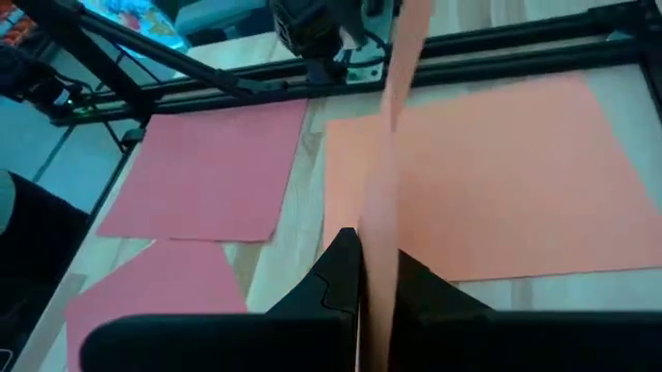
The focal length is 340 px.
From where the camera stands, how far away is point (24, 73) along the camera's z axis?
633mm

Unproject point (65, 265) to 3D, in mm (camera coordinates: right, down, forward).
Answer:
(-395, 116, 495)

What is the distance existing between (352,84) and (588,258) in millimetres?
335

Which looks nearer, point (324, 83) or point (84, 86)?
point (324, 83)

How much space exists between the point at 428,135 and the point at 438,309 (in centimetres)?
36.9

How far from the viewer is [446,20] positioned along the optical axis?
49.3 centimetres

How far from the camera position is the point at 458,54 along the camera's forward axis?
0.46 meters

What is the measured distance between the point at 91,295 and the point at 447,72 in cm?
55.2

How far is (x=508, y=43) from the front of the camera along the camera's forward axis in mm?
431

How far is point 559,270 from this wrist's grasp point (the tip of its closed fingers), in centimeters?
26.7

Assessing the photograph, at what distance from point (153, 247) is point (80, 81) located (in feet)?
1.64

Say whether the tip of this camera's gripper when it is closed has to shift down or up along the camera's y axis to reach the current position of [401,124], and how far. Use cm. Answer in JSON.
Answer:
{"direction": "up", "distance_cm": 9.7}

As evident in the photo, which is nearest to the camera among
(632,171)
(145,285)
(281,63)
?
(632,171)

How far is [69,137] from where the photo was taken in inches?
87.76

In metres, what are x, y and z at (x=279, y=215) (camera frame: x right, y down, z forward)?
(-0.064, 0.035, 0.418)

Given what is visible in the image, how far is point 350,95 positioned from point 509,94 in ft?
0.67

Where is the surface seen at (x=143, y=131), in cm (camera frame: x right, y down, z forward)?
(-34.1, -10.0, 60.7)

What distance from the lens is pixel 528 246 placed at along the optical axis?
0.31m

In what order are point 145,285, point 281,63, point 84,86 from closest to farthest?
point 145,285, point 281,63, point 84,86

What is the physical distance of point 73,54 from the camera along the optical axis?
0.51 metres

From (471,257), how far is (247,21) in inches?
30.36

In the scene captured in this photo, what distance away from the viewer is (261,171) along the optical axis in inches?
18.34

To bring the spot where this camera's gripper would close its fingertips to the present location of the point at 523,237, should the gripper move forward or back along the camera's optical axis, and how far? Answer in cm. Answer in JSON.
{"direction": "forward", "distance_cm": 20.5}

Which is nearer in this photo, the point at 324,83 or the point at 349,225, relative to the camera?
the point at 349,225

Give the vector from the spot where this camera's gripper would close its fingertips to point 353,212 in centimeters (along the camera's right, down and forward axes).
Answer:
(1.4, 1.0, 27.6)

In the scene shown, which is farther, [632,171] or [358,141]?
[358,141]

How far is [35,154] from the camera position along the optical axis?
226.0 cm
